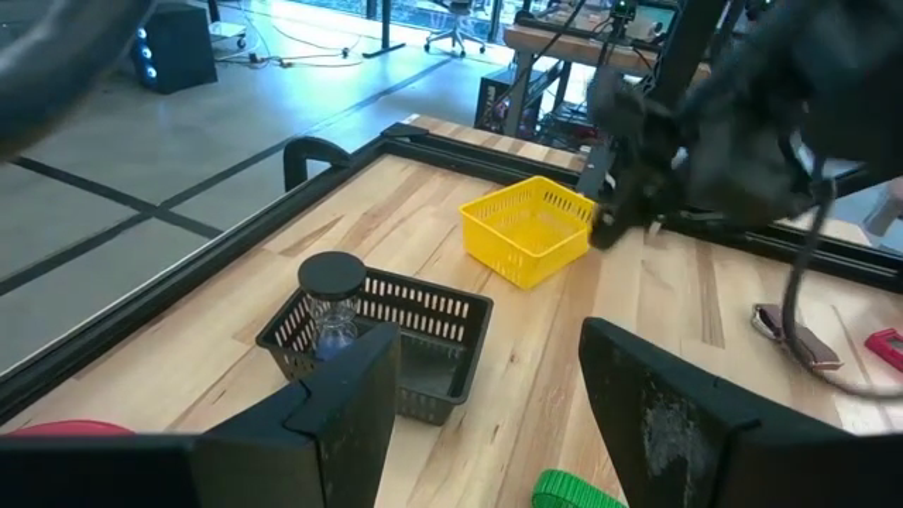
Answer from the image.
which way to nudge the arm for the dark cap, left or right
left
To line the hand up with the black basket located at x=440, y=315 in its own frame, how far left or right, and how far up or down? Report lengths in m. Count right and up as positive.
-0.023, -0.127
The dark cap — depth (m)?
0.317
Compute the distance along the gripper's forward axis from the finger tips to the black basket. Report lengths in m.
0.261
